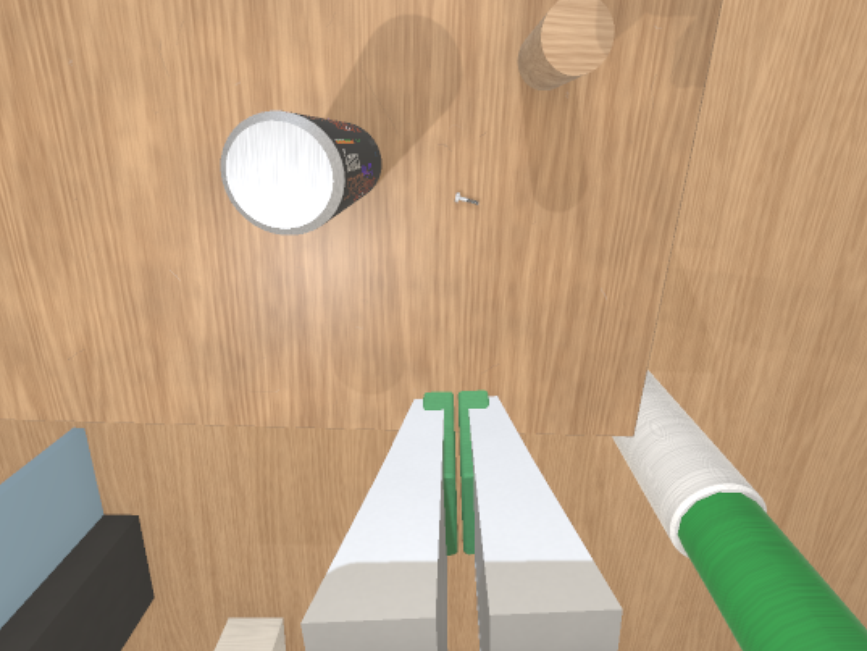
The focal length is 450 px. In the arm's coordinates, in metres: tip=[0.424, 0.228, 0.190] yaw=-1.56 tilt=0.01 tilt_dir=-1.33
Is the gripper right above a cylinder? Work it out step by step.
Cylinder: pixel (567, 42)
Spot straight below the gripper: (447, 228)
Offset right in the picture ≈ 0.066 m
Offset up in the picture ≈ 0.110 m
Picture right, in the arm's axes = (cos(yaw), sin(yaw)) = (cos(-1.56), sin(-1.56)) = (0.011, -1.000)
Picture up, in the arm's axes = (-sin(yaw), cos(yaw)) = (1.000, 0.011)
Move = offset right × picture right + offset up × picture up = 0.066 × (0.011, -1.000) + 0.110 × (1.000, 0.011) = (0.111, -0.065) m
Target = tip + move = (0.424, 0.228) + (0.111, -0.065) = (0.535, 0.163) m
Distance to move = √(0.111² + (-0.065)²) = 0.129 m
Lined up (within 0.02 m)? 0.129 ≥ 0.02, so no
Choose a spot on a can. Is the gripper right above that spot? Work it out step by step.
Can: pixel (297, 170)
Spot straight below the gripper: (447, 228)
Offset right in the picture ≈ -0.062 m
Offset up in the picture ≈ 0.053 m
Picture right, in the arm's axes = (cos(yaw), sin(yaw)) = (cos(-1.56), sin(-1.56)) = (0.011, -1.000)
Picture up, in the arm's axes = (-sin(yaw), cos(yaw)) = (1.000, 0.011)
Move = offset right × picture right + offset up × picture up = -0.062 × (0.011, -1.000) + 0.053 × (1.000, 0.011) = (0.052, 0.063) m
Target = tip + move = (0.424, 0.228) + (0.052, 0.063) = (0.476, 0.291) m
Distance to move = √(0.052² + 0.063²) = 0.082 m
Lined up (within 0.02 m)? 0.082 ≥ 0.02, so no
